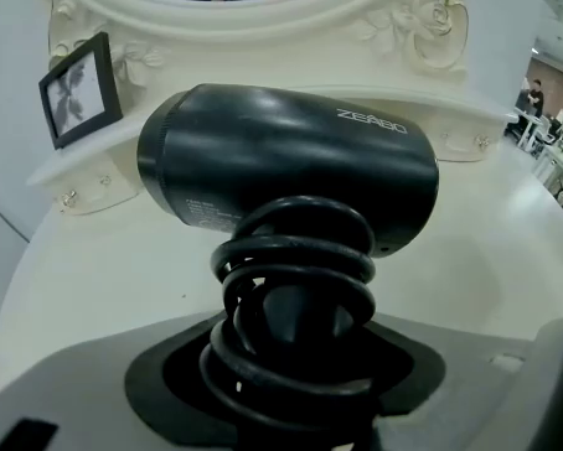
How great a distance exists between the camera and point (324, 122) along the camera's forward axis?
85mm

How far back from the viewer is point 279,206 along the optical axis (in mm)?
89

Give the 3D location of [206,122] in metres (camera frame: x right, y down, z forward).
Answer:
(-0.040, -0.054, 0.087)

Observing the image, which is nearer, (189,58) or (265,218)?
(265,218)

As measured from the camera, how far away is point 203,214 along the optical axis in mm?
108

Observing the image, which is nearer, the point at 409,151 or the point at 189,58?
the point at 409,151

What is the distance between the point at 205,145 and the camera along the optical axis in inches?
3.50

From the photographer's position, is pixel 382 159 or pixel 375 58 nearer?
pixel 382 159

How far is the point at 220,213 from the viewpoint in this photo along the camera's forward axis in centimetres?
10.5

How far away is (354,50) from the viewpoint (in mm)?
189

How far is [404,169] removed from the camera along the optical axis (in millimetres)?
84

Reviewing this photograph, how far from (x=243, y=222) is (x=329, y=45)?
0.894ft

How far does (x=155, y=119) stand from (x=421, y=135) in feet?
0.525

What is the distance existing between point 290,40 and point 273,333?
31.5 centimetres

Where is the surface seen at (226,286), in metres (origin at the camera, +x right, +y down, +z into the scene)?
(-0.031, 0.034, 0.100)

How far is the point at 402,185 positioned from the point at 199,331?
0.135 meters

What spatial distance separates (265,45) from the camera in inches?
7.30

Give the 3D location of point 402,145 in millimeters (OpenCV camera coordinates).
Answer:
(65, -43, 84)

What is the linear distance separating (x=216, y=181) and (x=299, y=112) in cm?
5.7

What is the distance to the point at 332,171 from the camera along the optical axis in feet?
0.285

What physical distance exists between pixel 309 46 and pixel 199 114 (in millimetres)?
222
